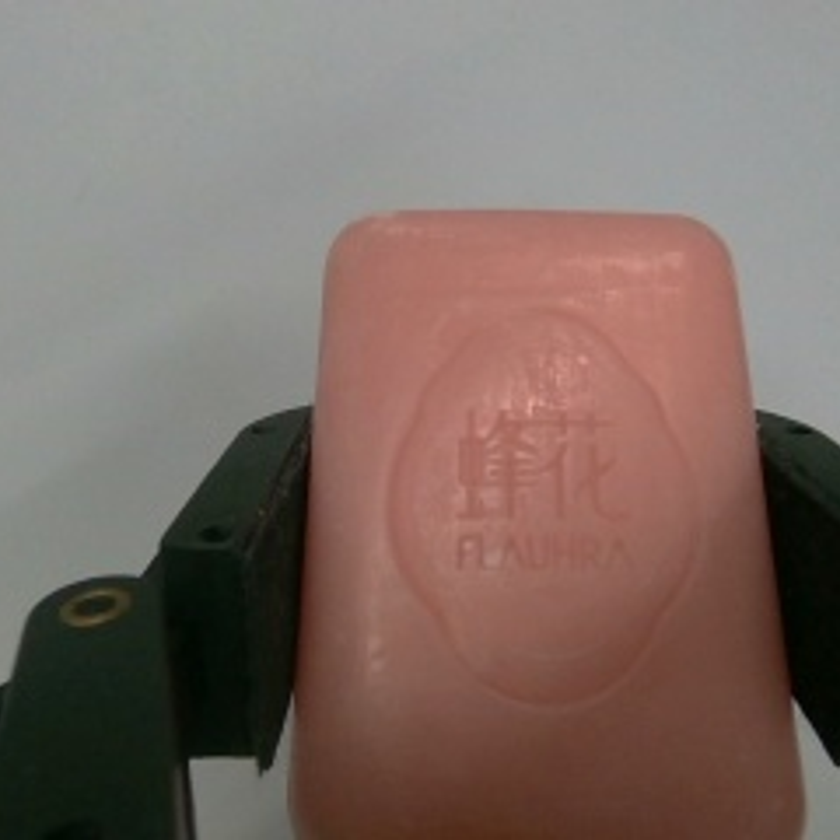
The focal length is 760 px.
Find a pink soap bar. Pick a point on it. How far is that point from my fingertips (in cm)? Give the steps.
Where the fingertips would meet: at (506, 470), depth ≈ 11.4 cm
Pink soap bar: at (547, 698), depth ≈ 7.4 cm
Forward = object depth − fingertip depth = 7.4 − 11.4 = -4.0 cm
Right of the fingertips ≈ 0.1 cm
Down from the fingertips ≈ 2.0 cm
Distance = √(forward² + right² + down²) = √((-4.0)² + 0.1² + 2.0²) = 4.5 cm
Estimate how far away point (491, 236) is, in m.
0.088
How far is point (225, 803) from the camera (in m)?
0.128
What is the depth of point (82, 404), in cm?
16.3
